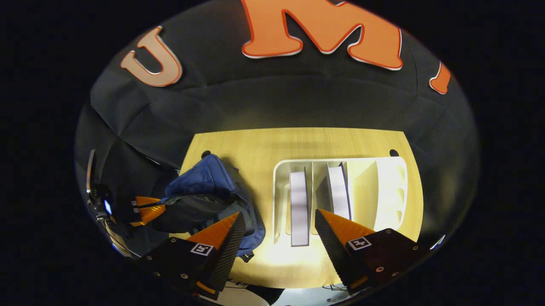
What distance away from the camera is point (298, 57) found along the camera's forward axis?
221 millimetres

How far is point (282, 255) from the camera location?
0.30 meters

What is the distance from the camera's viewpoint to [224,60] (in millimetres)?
236

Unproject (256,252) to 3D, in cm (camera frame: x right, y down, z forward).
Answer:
(-4.9, 32.3, 30.8)

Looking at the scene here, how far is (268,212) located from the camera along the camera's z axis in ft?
1.07

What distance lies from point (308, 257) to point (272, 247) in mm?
121

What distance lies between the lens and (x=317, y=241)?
11.82 inches

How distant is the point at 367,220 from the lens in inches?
9.01

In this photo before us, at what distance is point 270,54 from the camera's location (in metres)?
0.21

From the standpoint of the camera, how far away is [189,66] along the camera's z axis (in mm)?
230

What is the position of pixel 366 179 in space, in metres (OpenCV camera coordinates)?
(0.230, 0.064, 0.276)

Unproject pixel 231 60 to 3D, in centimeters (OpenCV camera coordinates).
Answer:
(-10.0, -26.1, 24.0)

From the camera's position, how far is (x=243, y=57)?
227mm
